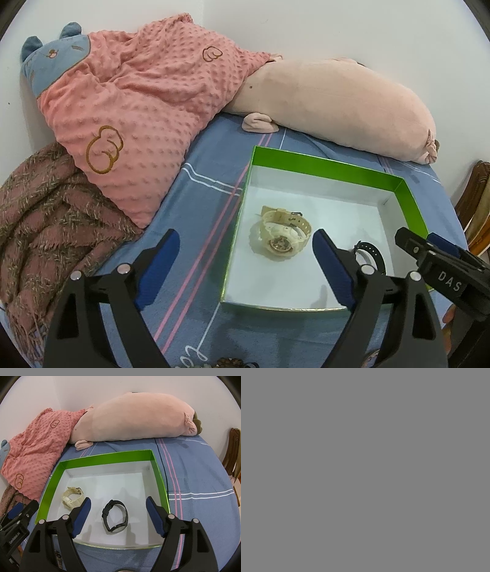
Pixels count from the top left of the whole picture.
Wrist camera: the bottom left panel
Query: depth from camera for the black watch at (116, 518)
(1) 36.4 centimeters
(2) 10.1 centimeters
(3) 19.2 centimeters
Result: 3
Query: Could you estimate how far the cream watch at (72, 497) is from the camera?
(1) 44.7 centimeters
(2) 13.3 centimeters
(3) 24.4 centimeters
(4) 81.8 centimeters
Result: 3
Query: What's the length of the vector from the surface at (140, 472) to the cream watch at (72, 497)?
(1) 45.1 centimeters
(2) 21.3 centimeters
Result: 2
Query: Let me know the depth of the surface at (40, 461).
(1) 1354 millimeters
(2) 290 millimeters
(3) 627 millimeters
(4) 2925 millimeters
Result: 2
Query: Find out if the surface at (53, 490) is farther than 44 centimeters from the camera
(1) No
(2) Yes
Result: 1
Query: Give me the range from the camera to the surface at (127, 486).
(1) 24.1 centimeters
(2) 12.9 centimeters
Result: 1
